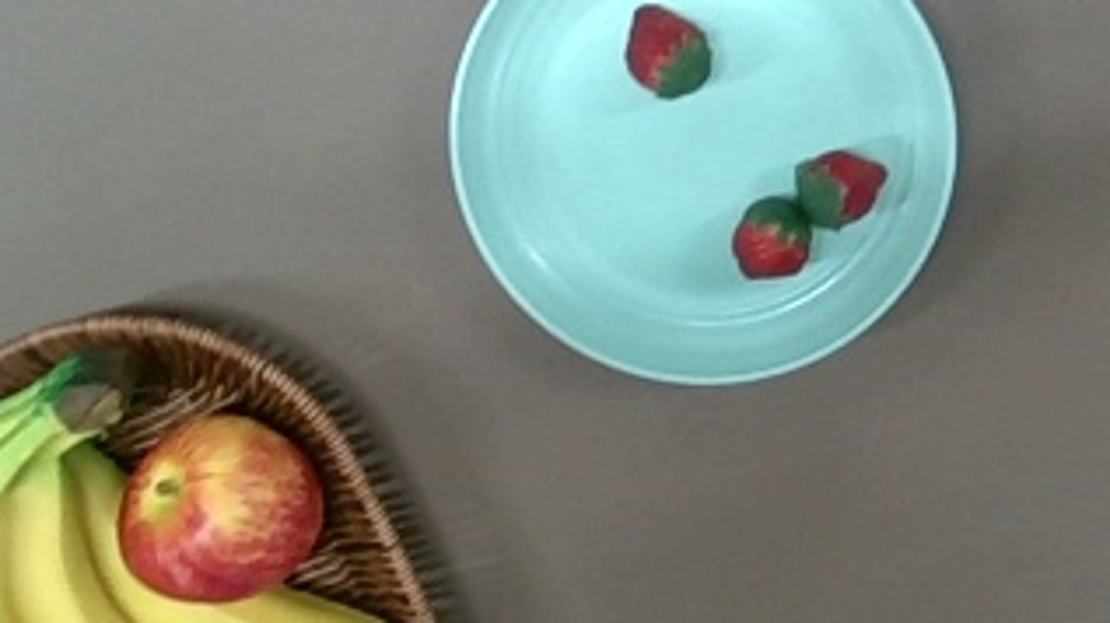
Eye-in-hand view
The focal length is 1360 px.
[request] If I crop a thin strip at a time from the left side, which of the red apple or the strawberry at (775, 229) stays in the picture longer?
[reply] The strawberry
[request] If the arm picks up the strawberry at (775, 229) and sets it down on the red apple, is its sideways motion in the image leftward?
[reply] Yes
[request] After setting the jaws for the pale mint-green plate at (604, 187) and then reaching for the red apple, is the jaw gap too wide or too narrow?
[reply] Too wide
